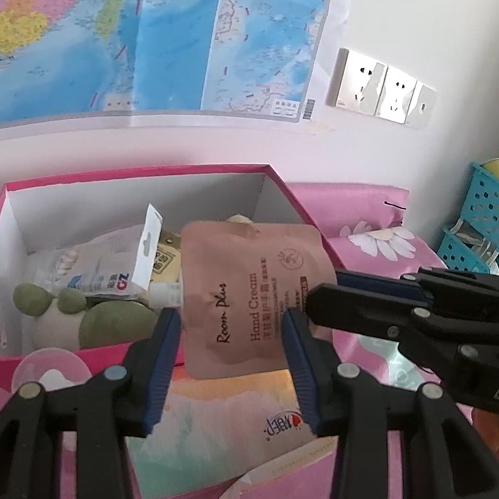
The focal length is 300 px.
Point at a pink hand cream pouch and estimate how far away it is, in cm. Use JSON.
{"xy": [242, 295], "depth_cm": 12.7}
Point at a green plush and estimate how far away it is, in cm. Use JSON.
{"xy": [69, 306], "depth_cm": 19.1}
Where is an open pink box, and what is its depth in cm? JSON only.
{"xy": [2, 277], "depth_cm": 19.1}
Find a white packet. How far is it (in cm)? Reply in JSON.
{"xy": [97, 268], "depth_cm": 22.7}
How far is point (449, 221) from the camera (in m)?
0.732
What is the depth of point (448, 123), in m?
0.458
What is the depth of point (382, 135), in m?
0.417
